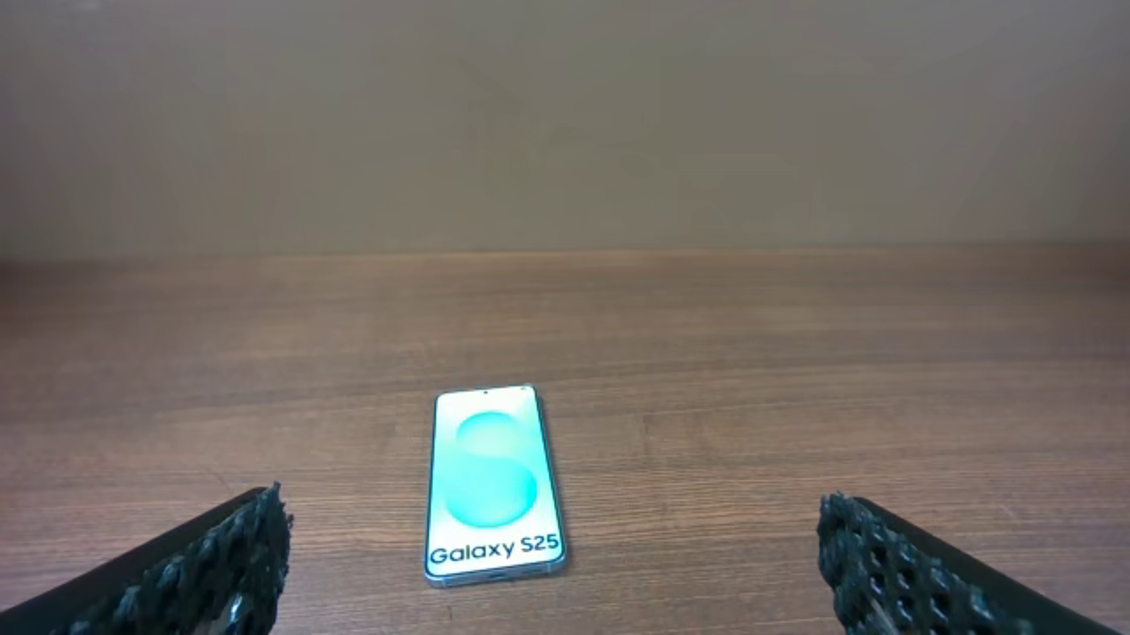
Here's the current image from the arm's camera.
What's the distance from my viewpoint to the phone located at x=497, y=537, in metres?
0.288 m
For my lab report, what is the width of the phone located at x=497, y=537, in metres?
0.068 m
